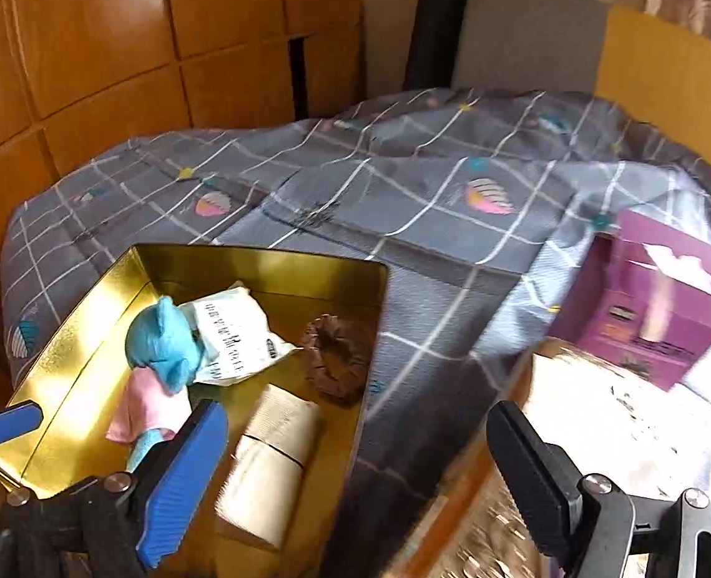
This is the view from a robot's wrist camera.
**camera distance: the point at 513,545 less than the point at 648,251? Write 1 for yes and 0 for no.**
1

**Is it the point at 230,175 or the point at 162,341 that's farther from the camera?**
The point at 230,175.

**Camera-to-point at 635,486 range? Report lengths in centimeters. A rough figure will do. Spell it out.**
Eleven centimetres.

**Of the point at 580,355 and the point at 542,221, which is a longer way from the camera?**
The point at 542,221.

